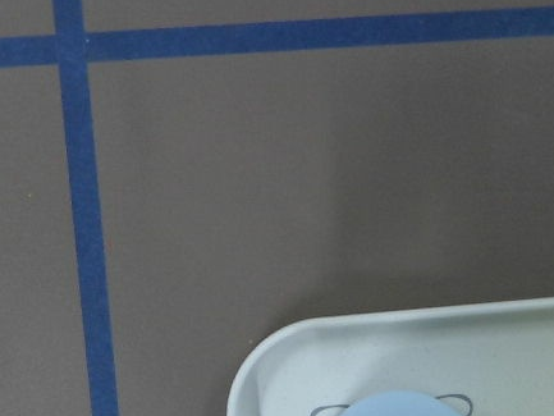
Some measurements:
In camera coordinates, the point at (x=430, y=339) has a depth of 0.21 metres.
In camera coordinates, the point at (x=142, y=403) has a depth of 0.21 metres.
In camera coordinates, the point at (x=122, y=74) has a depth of 0.21 metres.
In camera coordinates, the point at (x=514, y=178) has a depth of 0.21 metres.
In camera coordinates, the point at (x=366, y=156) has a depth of 0.21 metres.
